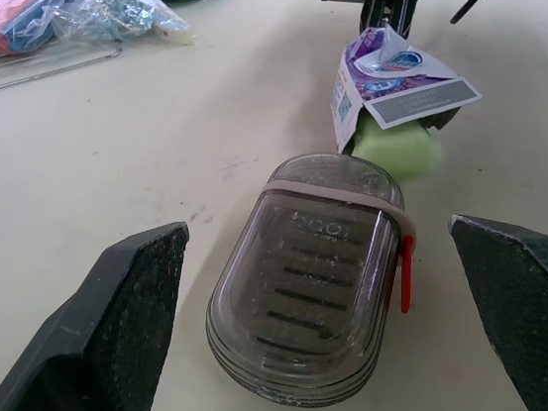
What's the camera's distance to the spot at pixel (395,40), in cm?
23.8 centimeters
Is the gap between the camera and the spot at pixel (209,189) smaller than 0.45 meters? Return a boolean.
true
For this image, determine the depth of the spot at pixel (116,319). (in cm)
6.4 centimeters
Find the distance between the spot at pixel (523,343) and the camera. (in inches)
2.8 inches
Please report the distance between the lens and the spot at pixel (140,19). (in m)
0.367 meters
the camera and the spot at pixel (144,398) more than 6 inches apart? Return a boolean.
false
